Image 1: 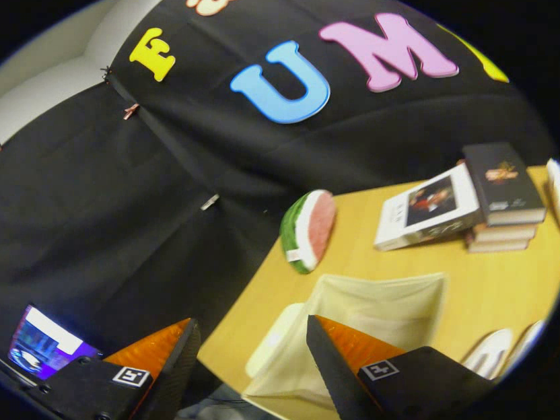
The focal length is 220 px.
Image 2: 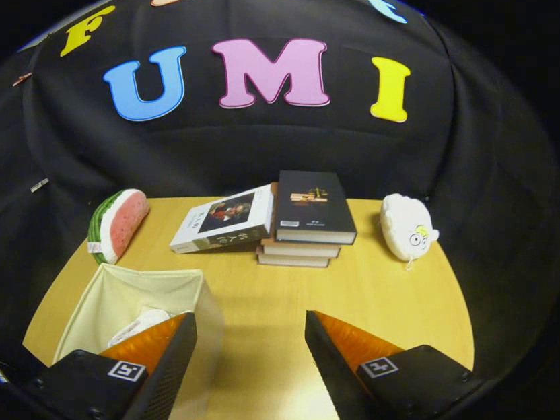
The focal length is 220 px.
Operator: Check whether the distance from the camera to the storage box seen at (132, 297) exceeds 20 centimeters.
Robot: yes
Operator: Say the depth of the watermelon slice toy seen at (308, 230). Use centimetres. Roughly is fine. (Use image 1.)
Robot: It's 59 centimeters away.
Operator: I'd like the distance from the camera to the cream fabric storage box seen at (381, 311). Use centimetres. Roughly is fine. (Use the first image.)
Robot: The cream fabric storage box seen at (381, 311) sits about 32 centimeters away.
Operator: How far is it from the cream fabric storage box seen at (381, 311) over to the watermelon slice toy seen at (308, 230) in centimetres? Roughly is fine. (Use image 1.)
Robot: ~32 centimeters
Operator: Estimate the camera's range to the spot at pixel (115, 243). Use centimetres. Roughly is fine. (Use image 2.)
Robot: The spot at pixel (115, 243) sits about 48 centimeters away.
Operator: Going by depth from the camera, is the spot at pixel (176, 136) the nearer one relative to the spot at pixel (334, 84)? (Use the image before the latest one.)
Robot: no
